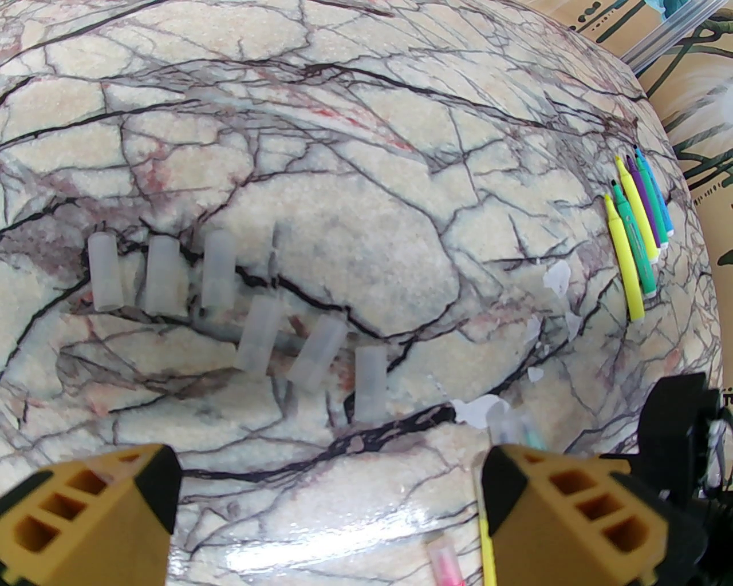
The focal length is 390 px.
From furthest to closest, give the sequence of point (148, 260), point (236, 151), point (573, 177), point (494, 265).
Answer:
point (573, 177), point (494, 265), point (236, 151), point (148, 260)

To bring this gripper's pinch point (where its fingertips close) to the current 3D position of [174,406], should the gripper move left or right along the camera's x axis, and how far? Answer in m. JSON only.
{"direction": "left", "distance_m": 0.069}

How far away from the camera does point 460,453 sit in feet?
0.63

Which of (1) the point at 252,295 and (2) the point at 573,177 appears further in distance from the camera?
(2) the point at 573,177

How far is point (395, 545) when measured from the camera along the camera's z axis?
0.17 meters

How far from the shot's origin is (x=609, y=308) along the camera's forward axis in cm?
25.5

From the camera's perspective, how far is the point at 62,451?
138 millimetres

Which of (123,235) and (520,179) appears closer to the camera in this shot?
(123,235)

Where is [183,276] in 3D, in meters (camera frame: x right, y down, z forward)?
(-0.072, -0.003, 0.177)

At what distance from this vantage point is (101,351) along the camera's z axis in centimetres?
15.7

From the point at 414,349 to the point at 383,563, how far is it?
0.416ft

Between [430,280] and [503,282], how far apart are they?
5.5 centimetres

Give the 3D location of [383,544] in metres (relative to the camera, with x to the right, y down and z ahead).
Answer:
(0.028, 0.144, 0.169)

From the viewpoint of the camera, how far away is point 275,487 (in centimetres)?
16.4

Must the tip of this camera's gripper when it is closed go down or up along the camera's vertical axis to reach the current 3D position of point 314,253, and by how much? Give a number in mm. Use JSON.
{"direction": "up", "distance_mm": 60}

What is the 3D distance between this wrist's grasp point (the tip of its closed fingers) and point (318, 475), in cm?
9.4

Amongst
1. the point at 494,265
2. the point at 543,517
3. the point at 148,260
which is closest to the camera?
the point at 543,517

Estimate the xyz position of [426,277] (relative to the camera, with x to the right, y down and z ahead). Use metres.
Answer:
(0.053, -0.002, 0.211)

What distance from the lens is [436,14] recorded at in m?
0.29

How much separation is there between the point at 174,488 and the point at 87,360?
0.10 m

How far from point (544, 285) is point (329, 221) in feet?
0.52

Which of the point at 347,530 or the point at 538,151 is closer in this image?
the point at 347,530

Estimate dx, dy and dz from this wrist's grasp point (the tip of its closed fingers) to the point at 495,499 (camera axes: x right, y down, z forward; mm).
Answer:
(48, 12, -11)

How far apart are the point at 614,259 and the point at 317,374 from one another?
28.5cm

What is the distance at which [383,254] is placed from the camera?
20.7cm

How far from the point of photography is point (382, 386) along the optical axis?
18.5 centimetres

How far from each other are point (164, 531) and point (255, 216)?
0.15 m
